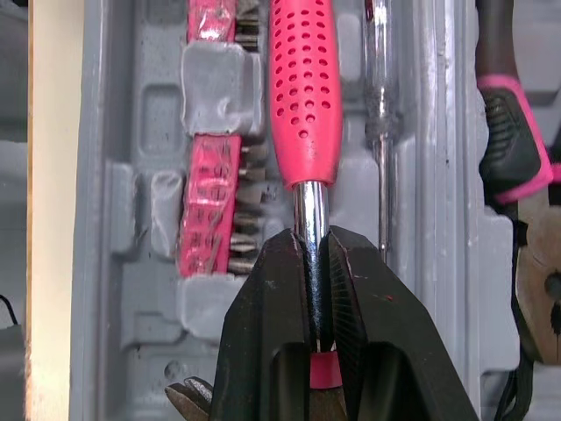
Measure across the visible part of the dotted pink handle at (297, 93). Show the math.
Real span ~ 2.2 cm
Endpoints: (271, 94), (340, 92)
Span in the image = sqrt((340 - 271)**2 + (94 - 92)**2) = 69 px
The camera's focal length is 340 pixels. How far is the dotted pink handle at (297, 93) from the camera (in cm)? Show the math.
Distance = focal length * real span / span in the image = 340 * 2.2 / 69 = 10.8 cm
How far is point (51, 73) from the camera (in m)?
0.134
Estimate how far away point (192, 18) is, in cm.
11.5
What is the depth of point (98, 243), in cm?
11.3
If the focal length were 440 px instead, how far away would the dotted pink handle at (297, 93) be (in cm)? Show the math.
Distance = focal length * real span / span in the image = 440 * 2.2 / 69 = 14.0 cm
